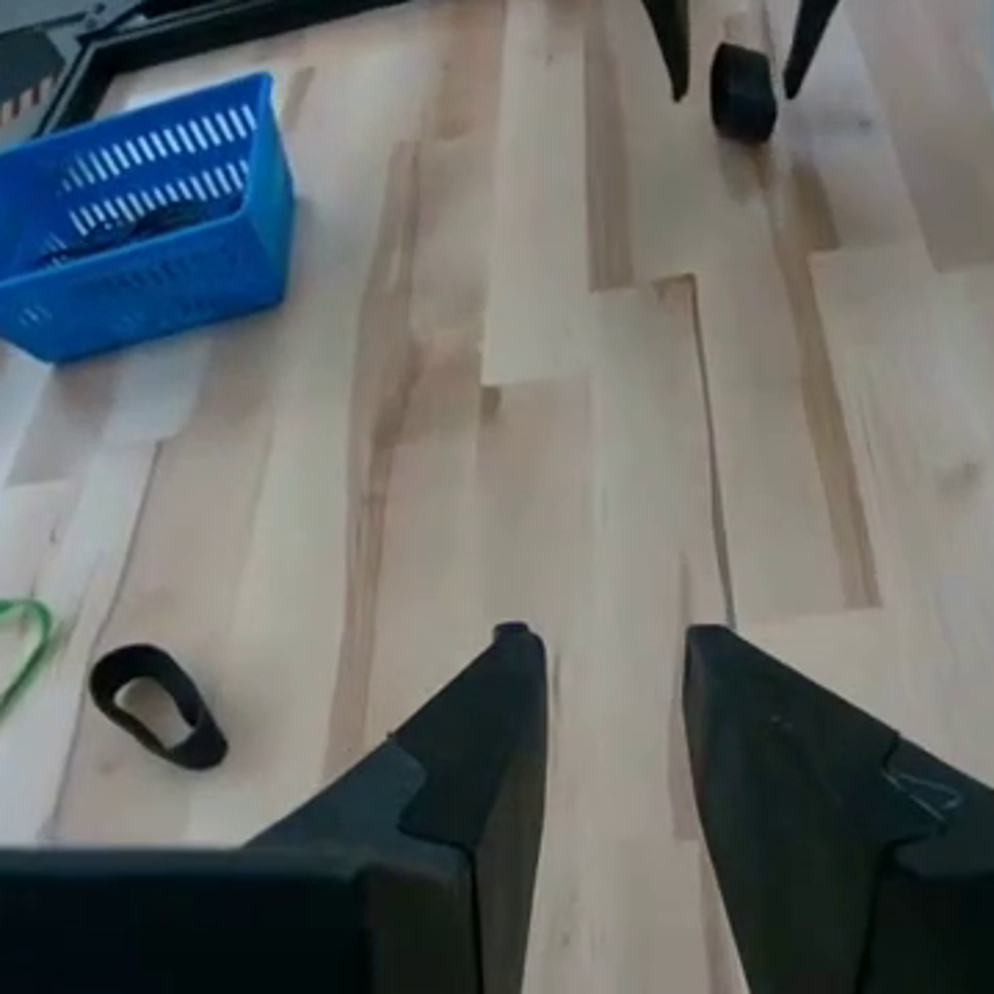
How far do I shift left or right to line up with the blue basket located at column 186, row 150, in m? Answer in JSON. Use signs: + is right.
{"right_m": -0.186}
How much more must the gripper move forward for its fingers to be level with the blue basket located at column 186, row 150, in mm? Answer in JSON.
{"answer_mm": 381}
